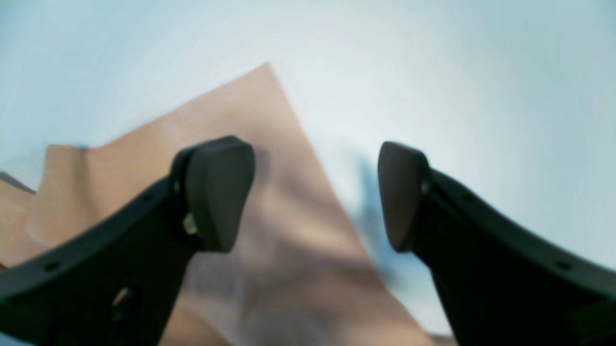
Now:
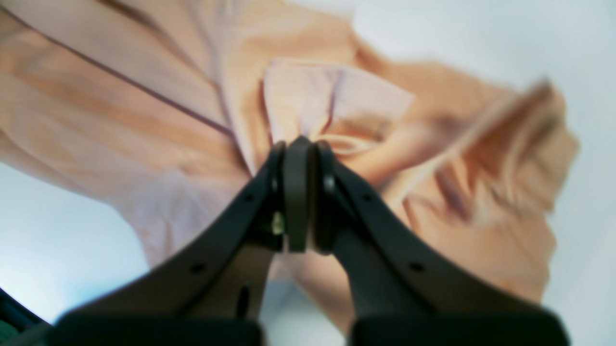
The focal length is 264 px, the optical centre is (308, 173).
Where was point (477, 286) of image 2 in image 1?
on the gripper
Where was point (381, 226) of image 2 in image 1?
on the gripper
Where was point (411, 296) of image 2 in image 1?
on the gripper
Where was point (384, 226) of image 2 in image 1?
on the gripper
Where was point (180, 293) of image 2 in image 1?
on the gripper
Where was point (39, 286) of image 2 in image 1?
out of view
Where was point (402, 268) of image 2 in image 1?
on the gripper
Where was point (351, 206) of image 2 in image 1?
on the gripper
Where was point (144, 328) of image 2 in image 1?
on the gripper
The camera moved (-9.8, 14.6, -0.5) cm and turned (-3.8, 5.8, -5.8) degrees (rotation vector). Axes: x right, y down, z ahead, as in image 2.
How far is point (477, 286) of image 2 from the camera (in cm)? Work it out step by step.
Match in image 1: it moves with the camera, so can't triangulate
Depth: about 5.2 cm
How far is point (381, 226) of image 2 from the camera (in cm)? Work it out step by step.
Match in image 1: it moves with the camera, so can't triangulate
Depth: about 7.1 cm
